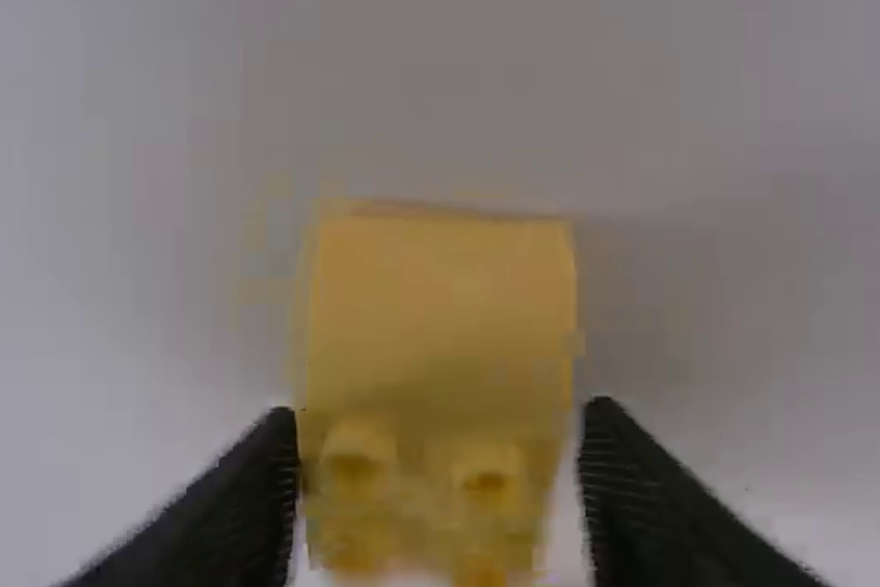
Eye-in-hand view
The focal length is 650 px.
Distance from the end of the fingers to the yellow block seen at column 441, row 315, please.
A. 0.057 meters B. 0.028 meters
B. 0.028 meters
